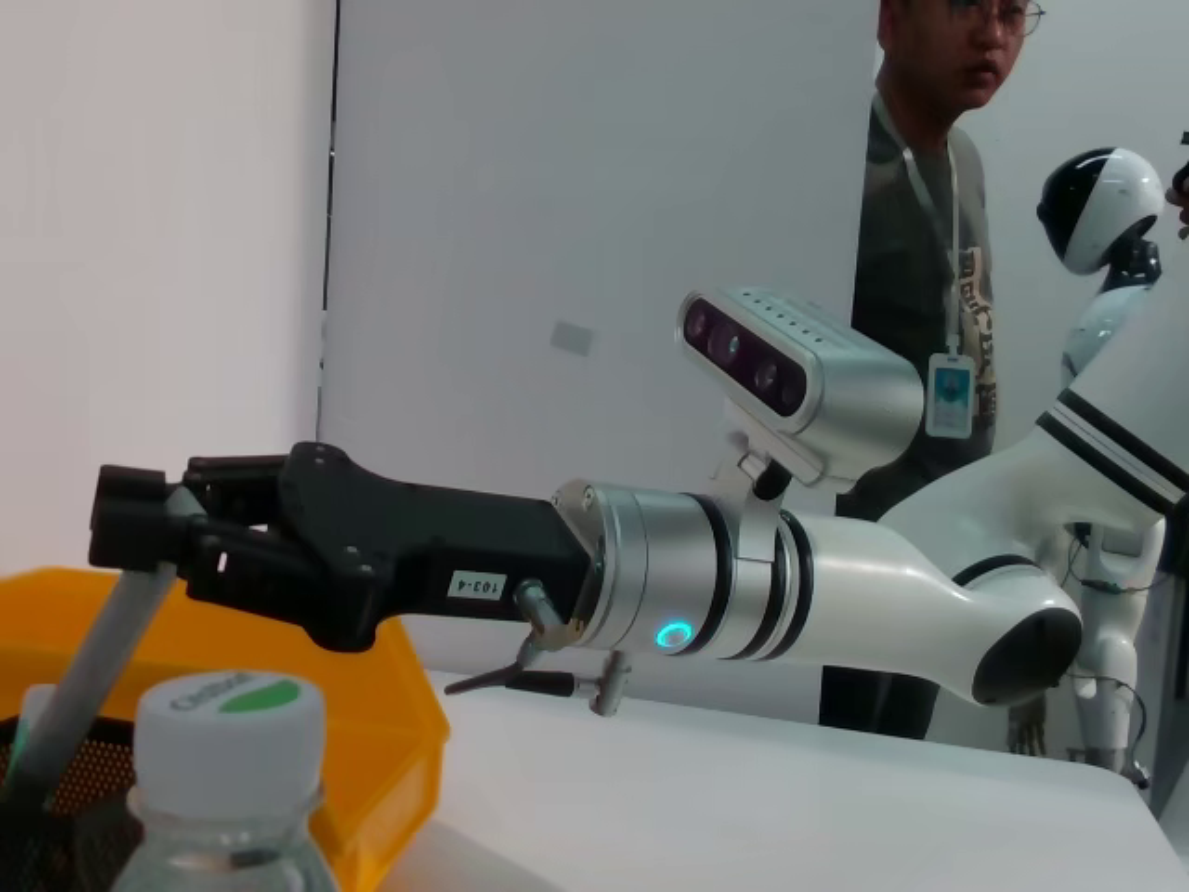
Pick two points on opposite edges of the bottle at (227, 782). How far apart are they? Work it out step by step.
Actual span: about 3.0 cm
Endpoints: (136, 782), (318, 782)
Apparent span = 318 - 136 = 182 px
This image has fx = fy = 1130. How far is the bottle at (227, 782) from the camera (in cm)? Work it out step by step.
Depth = focal length * actual span / apparent span = 1130 * 3.0 / 182 = 18.6 cm
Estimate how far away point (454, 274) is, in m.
0.88
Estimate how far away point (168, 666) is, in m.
0.42
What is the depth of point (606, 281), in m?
0.86
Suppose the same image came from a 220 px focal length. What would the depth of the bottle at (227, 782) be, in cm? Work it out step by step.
Depth = focal length * actual span / apparent span = 220 * 3.0 / 182 = 3.6 cm
